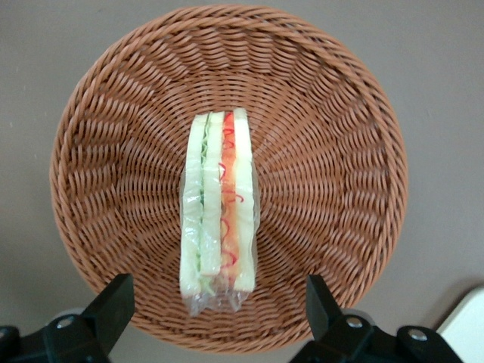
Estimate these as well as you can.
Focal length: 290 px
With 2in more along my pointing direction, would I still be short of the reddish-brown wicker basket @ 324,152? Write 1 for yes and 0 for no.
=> 1
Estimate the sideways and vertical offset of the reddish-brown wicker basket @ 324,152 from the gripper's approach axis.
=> It's 88mm right and 64mm up in the gripper's frame.
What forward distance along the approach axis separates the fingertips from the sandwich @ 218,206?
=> Approx. 42mm.
